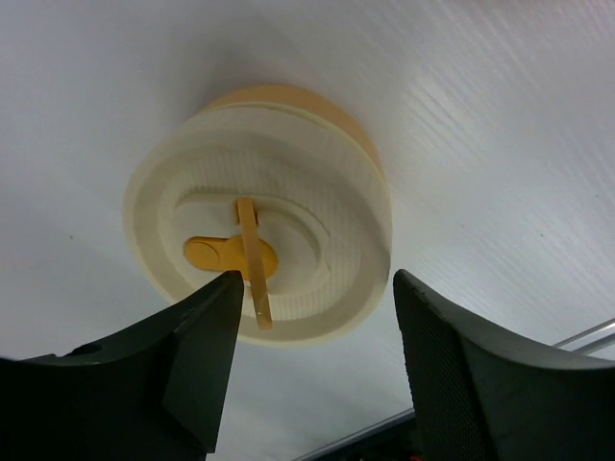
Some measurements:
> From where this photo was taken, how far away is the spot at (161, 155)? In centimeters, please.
~13.6 cm
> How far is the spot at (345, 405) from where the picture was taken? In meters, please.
~0.333 m
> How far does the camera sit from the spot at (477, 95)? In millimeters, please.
~172 mm
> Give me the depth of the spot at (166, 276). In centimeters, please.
~17.4 cm
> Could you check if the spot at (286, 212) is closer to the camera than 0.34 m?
Yes
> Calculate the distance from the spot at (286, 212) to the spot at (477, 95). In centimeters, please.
~10.7 cm
